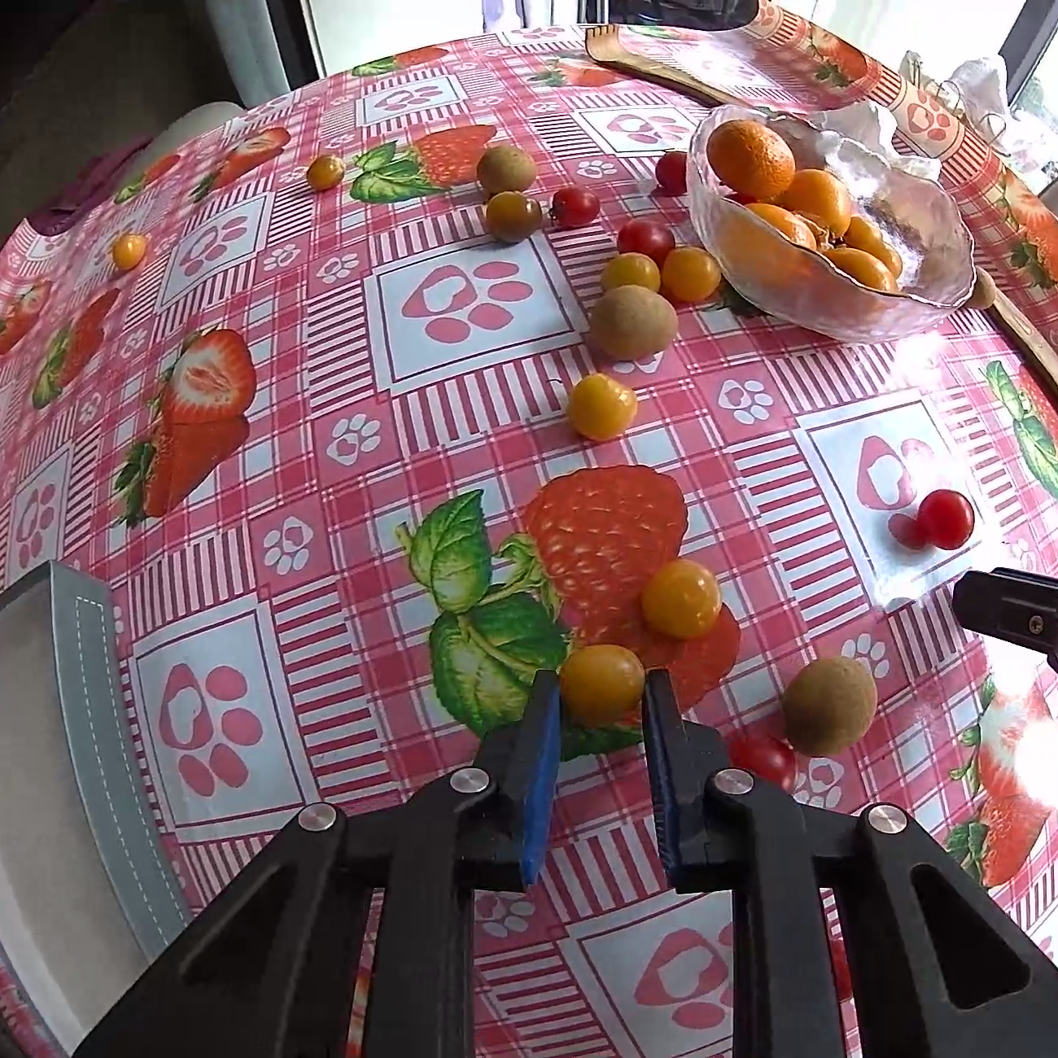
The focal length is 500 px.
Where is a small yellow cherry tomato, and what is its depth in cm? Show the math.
Position in the image: (605, 405)
Edge pixels: (571, 392), (629, 424)
Apparent span = sqrt((629 - 571)**2 + (424 - 392)**2) = 66 px
True span ~ 1.9 cm
Depth = focal length * true span / apparent span = 500 * 1.9 / 66 = 14.4 cm
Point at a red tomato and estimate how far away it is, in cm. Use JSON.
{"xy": [640, 237], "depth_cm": 15.9}
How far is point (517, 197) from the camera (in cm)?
16.1
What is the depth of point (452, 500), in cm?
14.5
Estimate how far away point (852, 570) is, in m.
0.148
